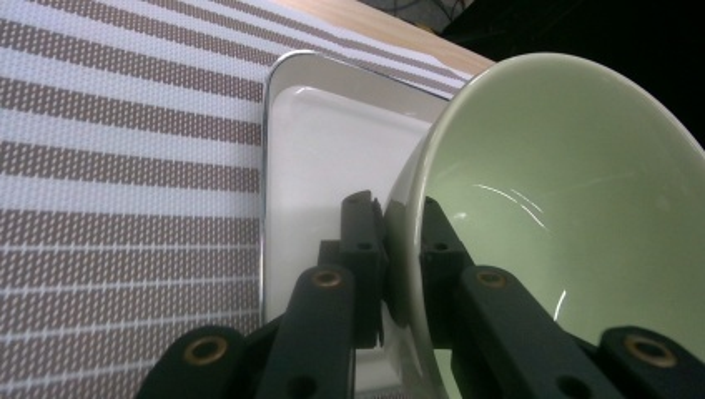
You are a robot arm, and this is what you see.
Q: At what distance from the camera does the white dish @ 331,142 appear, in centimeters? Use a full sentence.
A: Looking through the camera, the white dish @ 331,142 is about 18.5 centimeters away.
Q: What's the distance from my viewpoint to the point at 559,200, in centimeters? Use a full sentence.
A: The estimated depth of the point at 559,200 from the camera is 14.5 centimeters.
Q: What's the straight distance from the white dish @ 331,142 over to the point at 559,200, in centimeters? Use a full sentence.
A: distance from the white dish @ 331,142 to the point at 559,200 is roughly 10.6 centimeters
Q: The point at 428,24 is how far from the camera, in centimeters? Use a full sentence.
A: The point at 428,24 sits 159.7 centimeters from the camera.
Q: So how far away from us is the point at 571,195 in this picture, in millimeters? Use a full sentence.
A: Measured from the camera, the point at 571,195 is 141 millimeters away.
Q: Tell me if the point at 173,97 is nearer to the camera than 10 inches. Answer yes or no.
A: Yes.
